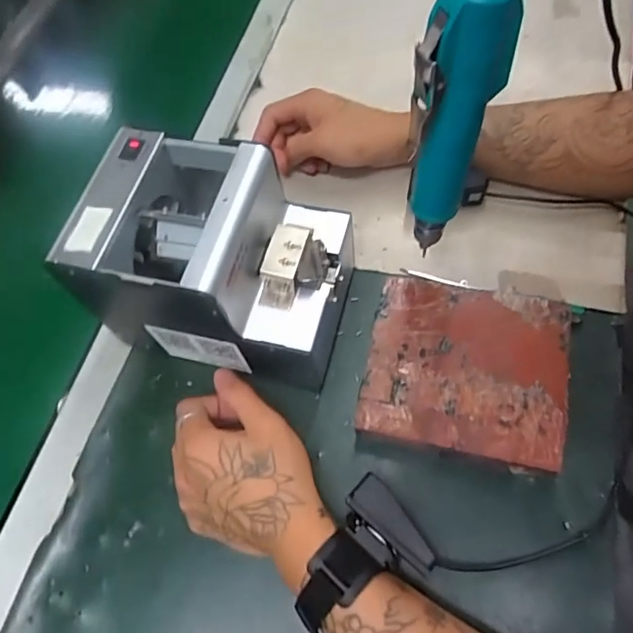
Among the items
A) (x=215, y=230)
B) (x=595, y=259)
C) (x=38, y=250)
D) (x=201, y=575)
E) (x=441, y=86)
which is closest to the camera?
(x=441, y=86)

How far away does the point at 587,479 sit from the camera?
0.381 meters

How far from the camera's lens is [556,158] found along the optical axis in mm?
448

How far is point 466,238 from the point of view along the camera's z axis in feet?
1.546

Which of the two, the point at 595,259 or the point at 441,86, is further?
the point at 595,259

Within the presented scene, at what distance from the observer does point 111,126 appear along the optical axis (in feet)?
5.022

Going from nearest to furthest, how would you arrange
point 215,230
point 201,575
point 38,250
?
point 215,230, point 201,575, point 38,250

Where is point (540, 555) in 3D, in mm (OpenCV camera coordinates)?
(152, 162, 360)

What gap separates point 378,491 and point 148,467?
18.4 centimetres

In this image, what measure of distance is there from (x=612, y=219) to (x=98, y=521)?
496mm

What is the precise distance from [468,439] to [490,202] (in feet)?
0.758

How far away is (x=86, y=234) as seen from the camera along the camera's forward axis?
0.345 metres

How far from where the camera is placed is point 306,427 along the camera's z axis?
0.419 m

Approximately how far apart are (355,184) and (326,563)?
1.137 feet

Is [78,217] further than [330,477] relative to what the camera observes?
No

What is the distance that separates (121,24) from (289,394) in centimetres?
122.5

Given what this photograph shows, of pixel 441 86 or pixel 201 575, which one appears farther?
pixel 201 575

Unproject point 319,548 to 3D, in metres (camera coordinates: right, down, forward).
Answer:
(0.002, 0.144, 0.331)

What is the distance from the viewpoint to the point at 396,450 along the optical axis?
405 mm

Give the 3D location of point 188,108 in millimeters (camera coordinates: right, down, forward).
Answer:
(-421, -684, 1729)

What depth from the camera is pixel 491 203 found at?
0.485m

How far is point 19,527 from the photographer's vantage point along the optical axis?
40.8 cm

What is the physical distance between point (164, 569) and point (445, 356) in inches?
10.19
